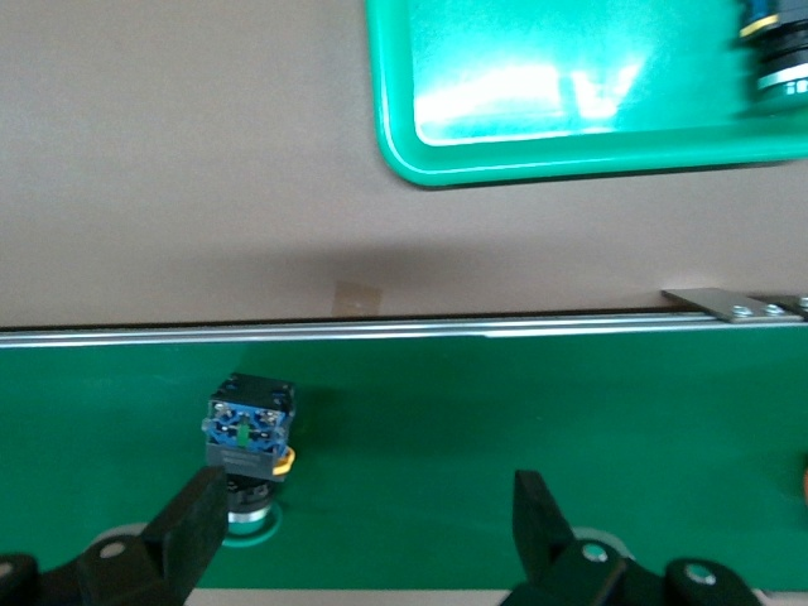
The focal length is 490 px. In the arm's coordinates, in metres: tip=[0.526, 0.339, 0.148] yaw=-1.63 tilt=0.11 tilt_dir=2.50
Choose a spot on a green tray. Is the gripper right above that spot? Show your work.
Green tray: pixel (495, 89)
Spot straight below the gripper: (394, 389)
Offset right in the picture ~ 0.055 m
Offset up in the picture ~ 0.154 m
Picture right, in the arm's axes = (cos(yaw), sin(yaw)) = (cos(-1.63), sin(-1.63)) = (-0.059, -0.998)
Picture up, in the arm's axes = (-sin(yaw), cos(yaw)) = (0.998, -0.059)
Move = offset right * picture right + offset up * picture up = 0.055 * (-0.059, -0.998) + 0.154 * (0.998, -0.059) = (0.150, -0.064) m
Goal = tip + move = (0.526, 0.339) + (0.150, -0.064) = (0.676, 0.275) m
Length of the move = sqrt(0.150**2 + (-0.064)**2) = 0.163 m
Lined up (within 0.02 m)? 0.163 >= 0.02, so no
